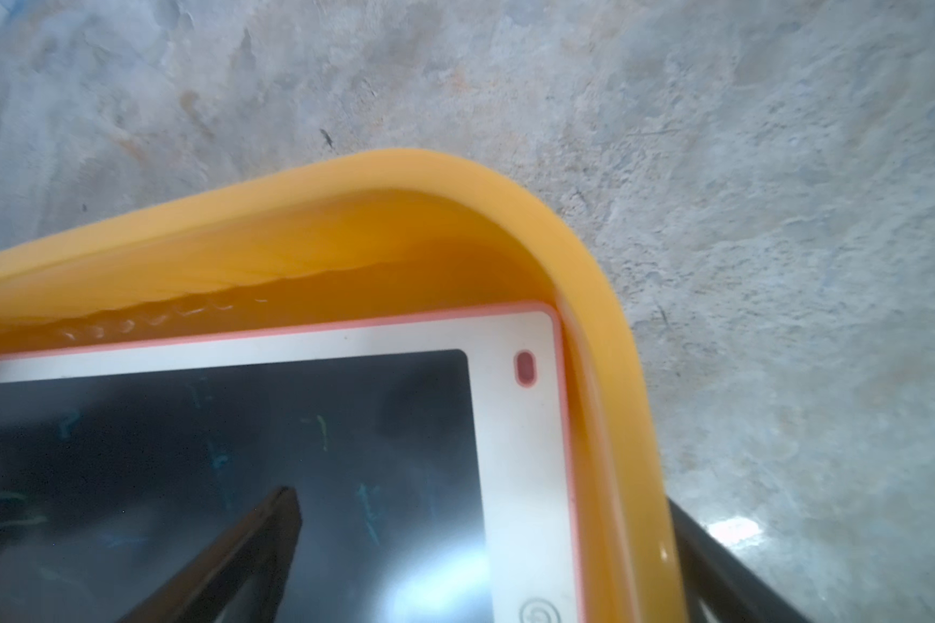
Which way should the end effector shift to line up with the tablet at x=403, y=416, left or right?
left
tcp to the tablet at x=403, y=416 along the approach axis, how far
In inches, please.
~0.8 in
